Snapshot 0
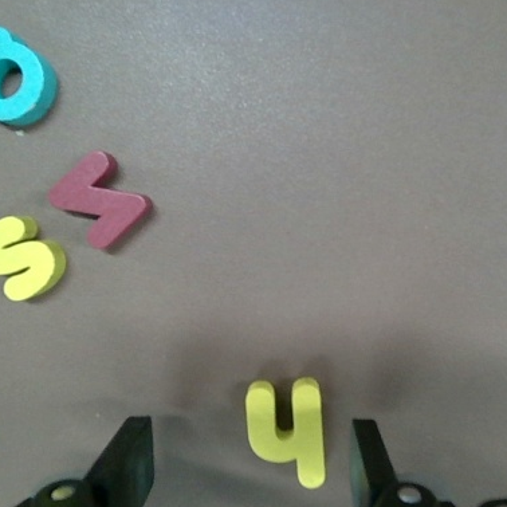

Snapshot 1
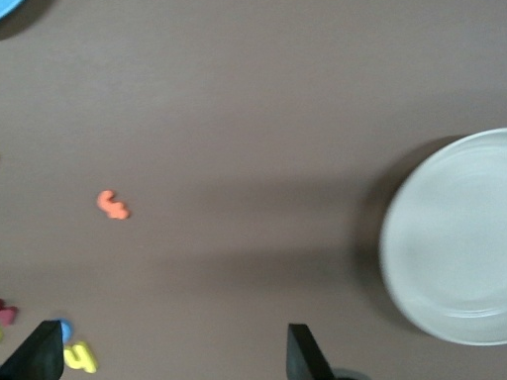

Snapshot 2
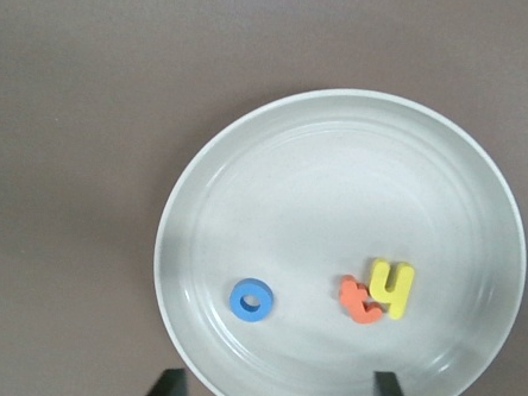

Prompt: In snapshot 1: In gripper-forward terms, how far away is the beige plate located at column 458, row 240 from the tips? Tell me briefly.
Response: Around 187 millimeters to go.

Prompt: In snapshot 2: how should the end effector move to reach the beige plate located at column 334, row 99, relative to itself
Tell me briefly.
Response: Shift 22 millimeters to the right, 113 millimeters up and 73 millimeters forward.

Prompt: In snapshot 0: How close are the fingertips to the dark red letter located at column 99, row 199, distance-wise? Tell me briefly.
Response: Close to 90 millimeters.

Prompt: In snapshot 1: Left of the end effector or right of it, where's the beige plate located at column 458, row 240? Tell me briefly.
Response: Looks like right.

